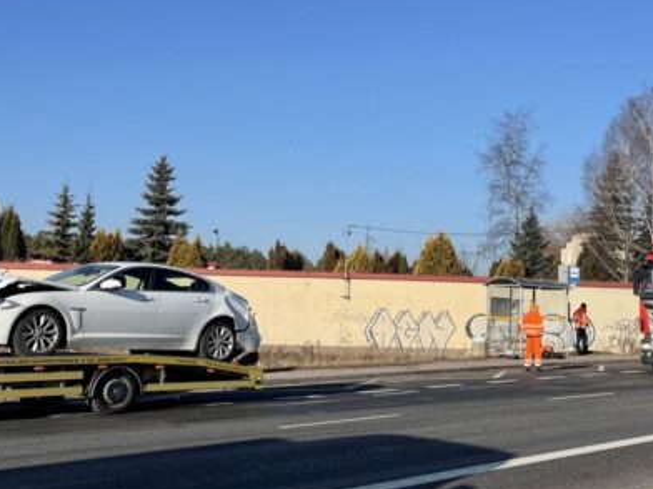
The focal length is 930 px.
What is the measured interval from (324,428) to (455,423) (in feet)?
5.84

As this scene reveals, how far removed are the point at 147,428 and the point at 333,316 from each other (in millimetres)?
20268

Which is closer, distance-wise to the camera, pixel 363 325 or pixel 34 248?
pixel 363 325

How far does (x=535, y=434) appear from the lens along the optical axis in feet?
36.2

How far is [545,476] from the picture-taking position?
8.29 m

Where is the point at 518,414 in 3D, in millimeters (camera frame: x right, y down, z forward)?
(2766, 2462, 13182)

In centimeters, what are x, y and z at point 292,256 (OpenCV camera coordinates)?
(-244, 93, 6908)

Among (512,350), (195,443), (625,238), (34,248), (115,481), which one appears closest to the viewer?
(115,481)

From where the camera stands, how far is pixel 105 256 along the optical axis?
59.1m

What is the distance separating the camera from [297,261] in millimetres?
68783

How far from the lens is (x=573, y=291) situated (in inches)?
1320

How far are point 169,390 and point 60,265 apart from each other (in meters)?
21.3

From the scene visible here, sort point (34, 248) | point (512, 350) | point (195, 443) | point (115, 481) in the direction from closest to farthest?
point (115, 481)
point (195, 443)
point (512, 350)
point (34, 248)

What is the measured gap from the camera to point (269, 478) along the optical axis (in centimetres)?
823

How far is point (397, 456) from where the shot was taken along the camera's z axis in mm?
9386

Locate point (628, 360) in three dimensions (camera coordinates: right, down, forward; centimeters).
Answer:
(1018, 390, 3050)

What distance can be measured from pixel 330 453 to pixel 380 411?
4243 mm

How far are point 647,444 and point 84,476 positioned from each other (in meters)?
6.07

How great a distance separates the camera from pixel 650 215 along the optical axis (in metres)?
45.7

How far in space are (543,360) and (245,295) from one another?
10.3 m

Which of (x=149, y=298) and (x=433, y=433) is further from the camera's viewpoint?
(x=149, y=298)

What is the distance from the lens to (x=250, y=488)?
7.77 metres

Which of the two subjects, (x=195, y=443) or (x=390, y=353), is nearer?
(x=195, y=443)
